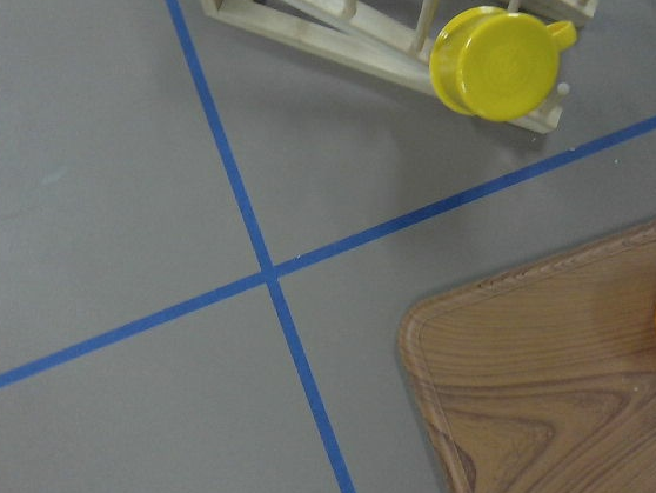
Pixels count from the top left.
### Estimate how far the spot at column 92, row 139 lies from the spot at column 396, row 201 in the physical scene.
265 mm

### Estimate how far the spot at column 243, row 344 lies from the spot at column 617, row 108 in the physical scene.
367 mm

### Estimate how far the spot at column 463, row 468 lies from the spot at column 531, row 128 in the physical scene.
275 mm

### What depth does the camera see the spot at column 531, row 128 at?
455 mm

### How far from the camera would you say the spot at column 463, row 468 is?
406 mm

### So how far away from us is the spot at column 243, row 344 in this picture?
435 mm

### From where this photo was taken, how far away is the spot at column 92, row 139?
463 mm

